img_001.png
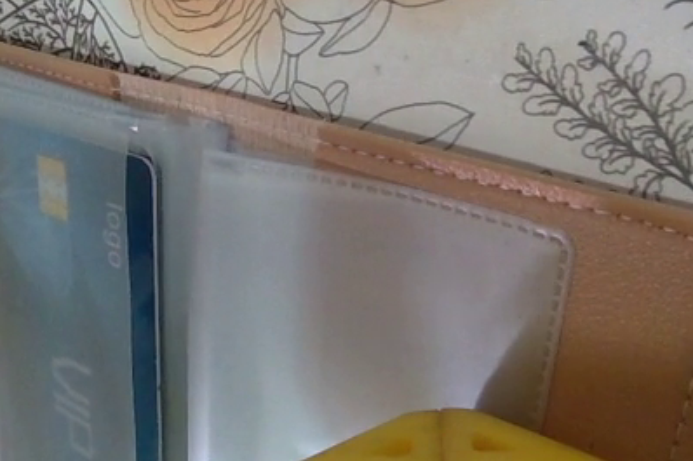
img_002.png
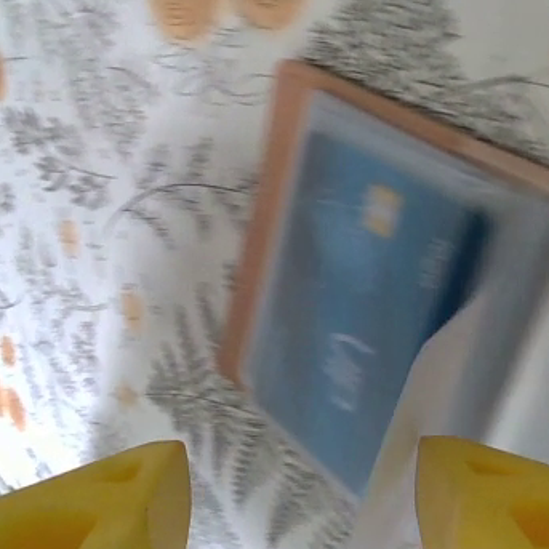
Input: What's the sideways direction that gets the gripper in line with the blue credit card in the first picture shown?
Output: left
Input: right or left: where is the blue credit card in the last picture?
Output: right
